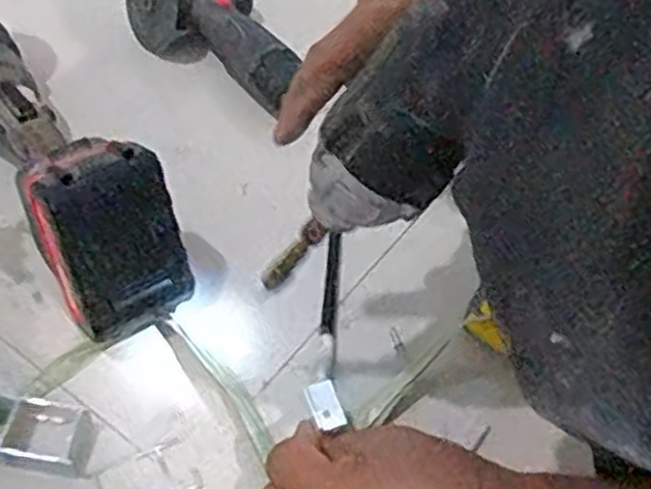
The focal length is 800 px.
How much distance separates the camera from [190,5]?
0.708 metres

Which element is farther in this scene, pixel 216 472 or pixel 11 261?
pixel 11 261

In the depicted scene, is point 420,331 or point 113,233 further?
point 420,331

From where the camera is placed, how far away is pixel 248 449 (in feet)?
1.596

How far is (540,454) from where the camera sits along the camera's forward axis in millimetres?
513

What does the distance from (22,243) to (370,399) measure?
278 mm

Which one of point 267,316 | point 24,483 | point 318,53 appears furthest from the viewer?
point 267,316

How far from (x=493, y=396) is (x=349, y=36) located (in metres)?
0.266

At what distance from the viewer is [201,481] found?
1.556ft

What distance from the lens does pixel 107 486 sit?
1.534ft

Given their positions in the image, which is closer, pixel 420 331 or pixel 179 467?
pixel 179 467

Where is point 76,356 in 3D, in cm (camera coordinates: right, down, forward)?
(-16.2, 7.3, 51.5)

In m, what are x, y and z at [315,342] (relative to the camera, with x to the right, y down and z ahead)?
(-0.007, 0.066, 0.541)

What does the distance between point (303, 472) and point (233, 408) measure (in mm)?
91

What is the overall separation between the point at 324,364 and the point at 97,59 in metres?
0.424

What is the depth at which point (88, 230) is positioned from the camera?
48.4cm

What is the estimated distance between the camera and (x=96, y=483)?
1.534ft

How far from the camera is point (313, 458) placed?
432mm

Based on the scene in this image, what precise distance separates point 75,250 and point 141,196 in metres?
0.052

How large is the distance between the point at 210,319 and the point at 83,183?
0.134m

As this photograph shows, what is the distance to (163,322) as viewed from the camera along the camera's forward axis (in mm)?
531

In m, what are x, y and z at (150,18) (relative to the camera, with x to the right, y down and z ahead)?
(-0.161, -0.208, 0.719)

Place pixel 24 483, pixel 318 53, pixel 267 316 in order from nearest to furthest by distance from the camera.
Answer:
1. pixel 318 53
2. pixel 24 483
3. pixel 267 316
